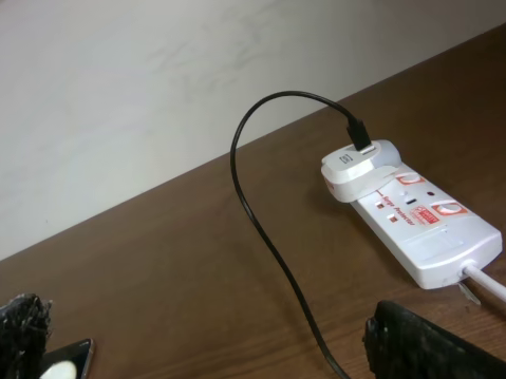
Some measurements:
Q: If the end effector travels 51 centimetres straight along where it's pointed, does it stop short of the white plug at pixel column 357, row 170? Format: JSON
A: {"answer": false}
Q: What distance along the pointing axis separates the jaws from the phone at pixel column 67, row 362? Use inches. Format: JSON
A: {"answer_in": 6.9}
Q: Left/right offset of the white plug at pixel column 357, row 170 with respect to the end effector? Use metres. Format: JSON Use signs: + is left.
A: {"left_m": -0.136}
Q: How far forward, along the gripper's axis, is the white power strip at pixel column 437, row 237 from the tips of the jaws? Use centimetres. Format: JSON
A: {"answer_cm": 15.0}
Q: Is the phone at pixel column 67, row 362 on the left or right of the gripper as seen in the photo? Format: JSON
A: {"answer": "left"}
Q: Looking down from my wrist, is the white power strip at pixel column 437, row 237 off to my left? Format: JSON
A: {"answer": false}
